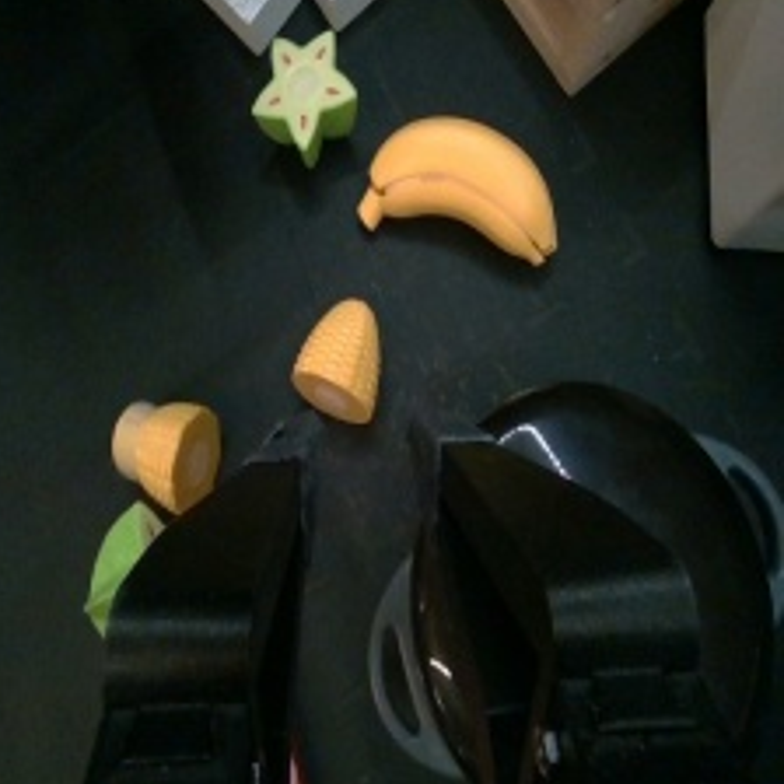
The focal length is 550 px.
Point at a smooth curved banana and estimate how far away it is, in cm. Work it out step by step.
Pixel: (449, 166)
Edge pixels: (371, 164), (549, 202)
Size in the image = √((549 − 371)² + (202 − 164)²) = 182 px
True size ≈ 8.3 cm
Depth = focal length × true size / size in the image = 550 × 8.3 / 182 = 25.1 cm
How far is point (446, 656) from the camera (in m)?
0.184
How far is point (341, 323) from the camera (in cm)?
24.6
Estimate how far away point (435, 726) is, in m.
0.191
